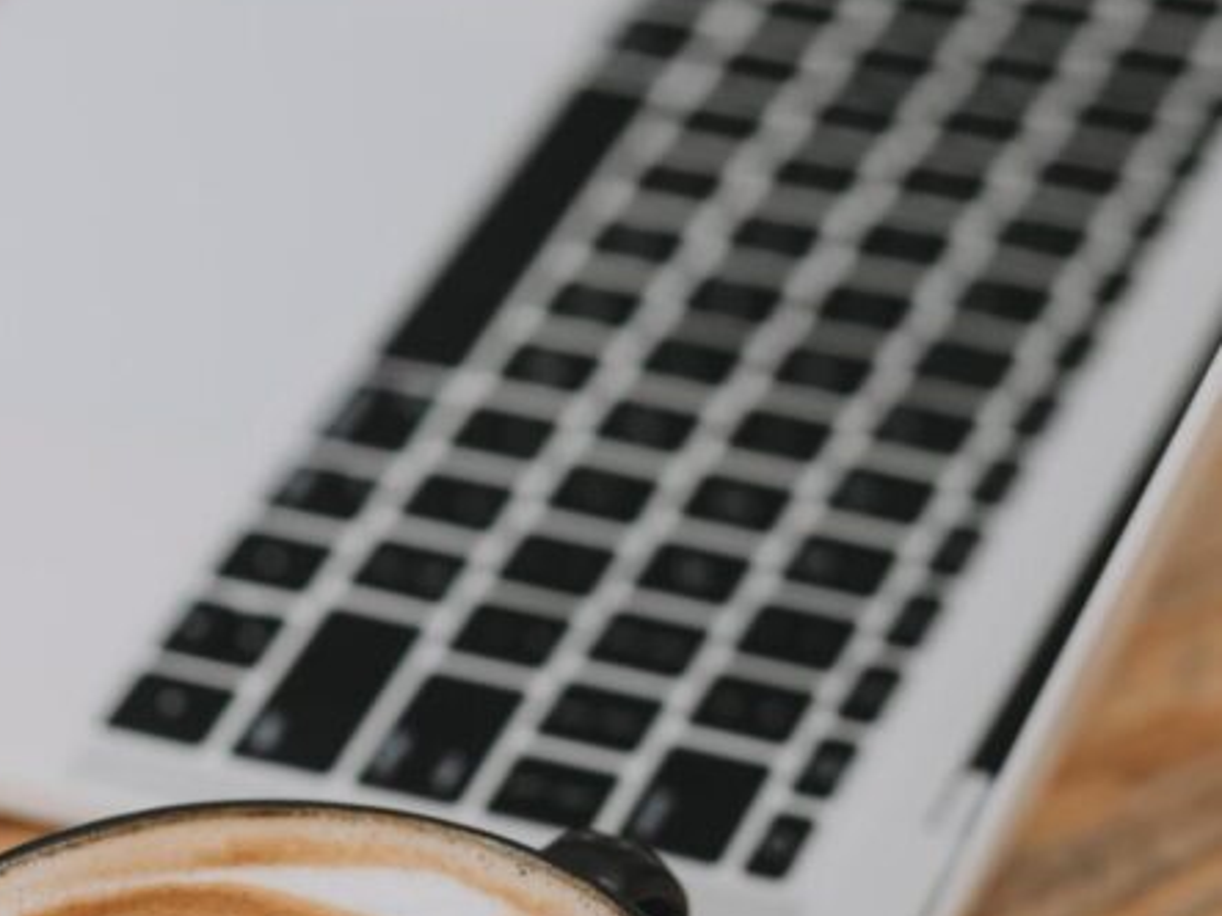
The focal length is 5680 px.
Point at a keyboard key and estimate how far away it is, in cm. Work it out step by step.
Location: (511, 233)
Opposite edges: (412, 362), (613, 95)
Apparent size = sqrt((613 - 412)**2 + (362 - 95)**2) = 334 px
Real size ~ 5.5 cm
Depth = focal length * real size / apparent size = 5680 * 5.5 / 334 = 93.5 cm
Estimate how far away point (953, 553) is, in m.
0.85
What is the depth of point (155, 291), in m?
0.92
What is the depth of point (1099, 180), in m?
0.95
